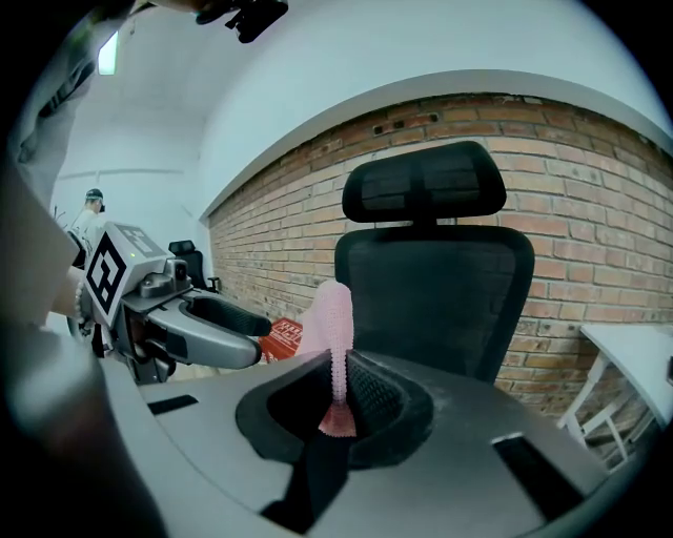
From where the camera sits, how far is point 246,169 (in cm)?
76.9

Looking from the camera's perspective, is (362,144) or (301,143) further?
(301,143)

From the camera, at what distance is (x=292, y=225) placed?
775 mm

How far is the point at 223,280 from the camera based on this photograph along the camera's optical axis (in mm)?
1655

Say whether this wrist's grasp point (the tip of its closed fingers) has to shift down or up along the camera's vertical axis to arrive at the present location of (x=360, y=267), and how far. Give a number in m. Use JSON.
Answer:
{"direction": "up", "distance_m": 0.060}

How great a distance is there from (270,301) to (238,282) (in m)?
0.584

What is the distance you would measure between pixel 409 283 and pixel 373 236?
0.172m

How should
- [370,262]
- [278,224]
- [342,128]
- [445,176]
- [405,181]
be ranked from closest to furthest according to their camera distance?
[445,176] < [405,181] < [370,262] < [342,128] < [278,224]

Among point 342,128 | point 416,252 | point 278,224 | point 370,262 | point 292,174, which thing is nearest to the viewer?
point 416,252

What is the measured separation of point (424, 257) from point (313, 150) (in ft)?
2.191

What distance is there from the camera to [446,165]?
254 mm

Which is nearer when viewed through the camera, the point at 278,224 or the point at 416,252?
the point at 416,252

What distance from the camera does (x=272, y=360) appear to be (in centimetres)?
73.9

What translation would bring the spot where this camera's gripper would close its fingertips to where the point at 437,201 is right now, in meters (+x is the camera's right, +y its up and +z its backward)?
(0.220, 0.199, -0.184)

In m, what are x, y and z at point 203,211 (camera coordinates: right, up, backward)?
(-1.529, 0.661, -1.428)

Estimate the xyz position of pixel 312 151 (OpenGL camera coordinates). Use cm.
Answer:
(-11.7, 54.8, -63.4)

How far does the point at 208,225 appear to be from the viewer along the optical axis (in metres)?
1.808

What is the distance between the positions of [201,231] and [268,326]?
2.474 meters

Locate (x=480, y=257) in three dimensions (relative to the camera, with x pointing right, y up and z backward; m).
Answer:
(0.318, 0.026, -0.286)

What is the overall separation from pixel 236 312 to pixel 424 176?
42.3 cm

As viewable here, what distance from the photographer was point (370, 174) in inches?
14.15

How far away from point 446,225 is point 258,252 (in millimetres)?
1068

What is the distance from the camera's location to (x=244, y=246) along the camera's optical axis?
1.147 metres

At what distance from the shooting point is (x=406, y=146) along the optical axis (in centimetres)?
42.1

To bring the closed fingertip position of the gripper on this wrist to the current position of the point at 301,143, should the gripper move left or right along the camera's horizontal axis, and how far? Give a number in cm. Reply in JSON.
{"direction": "left", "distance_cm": 16.3}

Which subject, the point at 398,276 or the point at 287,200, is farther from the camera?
the point at 287,200

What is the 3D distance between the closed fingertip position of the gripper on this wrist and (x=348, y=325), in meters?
0.020
